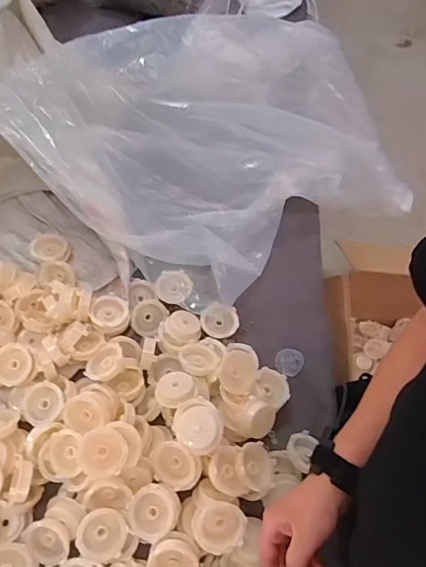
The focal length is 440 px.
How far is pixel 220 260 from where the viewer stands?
2.087 ft

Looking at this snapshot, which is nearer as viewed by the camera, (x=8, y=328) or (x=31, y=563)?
(x=31, y=563)

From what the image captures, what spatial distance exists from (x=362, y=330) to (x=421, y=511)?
1026mm

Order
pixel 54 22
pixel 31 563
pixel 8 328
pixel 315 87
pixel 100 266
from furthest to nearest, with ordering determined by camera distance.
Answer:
pixel 54 22, pixel 315 87, pixel 100 266, pixel 8 328, pixel 31 563

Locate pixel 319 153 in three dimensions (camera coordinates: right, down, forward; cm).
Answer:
(18.3, -22.5, 78.4)

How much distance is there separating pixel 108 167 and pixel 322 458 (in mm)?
528

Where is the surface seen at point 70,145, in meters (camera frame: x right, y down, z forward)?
(-0.223, -0.213, 0.672)

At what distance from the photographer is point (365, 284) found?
1375 mm

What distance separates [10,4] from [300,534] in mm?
871

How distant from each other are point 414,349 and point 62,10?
107.7 cm

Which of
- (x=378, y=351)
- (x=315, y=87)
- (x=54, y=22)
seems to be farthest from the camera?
(x=378, y=351)

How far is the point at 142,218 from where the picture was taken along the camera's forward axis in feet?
2.218

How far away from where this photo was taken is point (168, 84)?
73.1 cm

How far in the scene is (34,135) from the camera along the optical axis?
2.072 ft

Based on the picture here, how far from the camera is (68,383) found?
22.28 inches

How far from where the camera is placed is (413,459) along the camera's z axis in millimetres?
373

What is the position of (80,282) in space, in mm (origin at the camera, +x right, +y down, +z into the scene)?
(-203, -1, 652)

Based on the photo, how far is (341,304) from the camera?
1159mm

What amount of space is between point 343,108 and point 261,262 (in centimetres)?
38.5

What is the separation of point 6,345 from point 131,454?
0.234 m

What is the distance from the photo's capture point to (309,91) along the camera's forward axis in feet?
2.759

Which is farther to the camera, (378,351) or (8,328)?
(378,351)

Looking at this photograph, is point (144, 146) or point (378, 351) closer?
point (144, 146)
